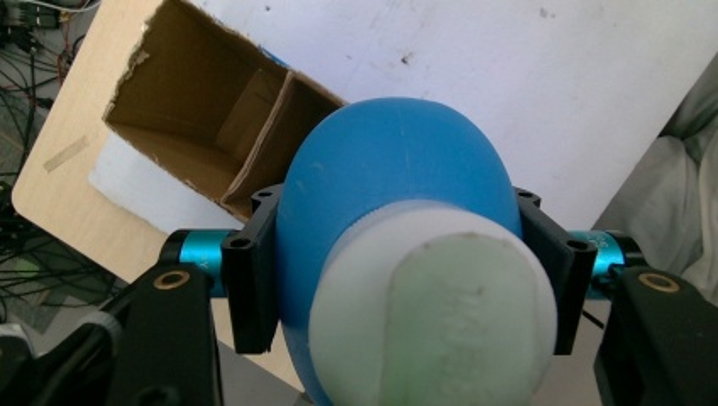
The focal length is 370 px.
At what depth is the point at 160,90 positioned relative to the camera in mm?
278

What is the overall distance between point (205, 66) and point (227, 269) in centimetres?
28.6

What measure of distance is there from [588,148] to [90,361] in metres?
0.426

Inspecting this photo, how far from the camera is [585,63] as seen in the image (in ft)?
1.201

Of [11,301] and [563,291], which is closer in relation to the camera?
[563,291]

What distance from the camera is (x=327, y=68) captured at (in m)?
0.387

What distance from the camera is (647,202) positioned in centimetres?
47.3

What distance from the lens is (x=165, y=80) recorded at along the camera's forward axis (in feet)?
0.909

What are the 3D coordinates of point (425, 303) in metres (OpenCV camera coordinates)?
(0.010, 0.015, 0.054)

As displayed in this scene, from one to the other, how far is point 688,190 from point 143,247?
68.5 cm

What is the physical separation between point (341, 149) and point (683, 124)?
2.089 ft

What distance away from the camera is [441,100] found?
14.97 inches

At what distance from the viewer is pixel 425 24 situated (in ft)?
1.229

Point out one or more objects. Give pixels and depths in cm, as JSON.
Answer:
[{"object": "white cap", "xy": [432, 312], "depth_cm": 5.5}, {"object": "cardboard divider", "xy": [258, 148], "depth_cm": 23.3}]

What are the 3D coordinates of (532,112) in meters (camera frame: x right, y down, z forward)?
(0.177, -0.093, 0.374)

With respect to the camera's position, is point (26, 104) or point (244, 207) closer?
point (244, 207)

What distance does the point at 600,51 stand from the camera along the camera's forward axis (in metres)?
0.364
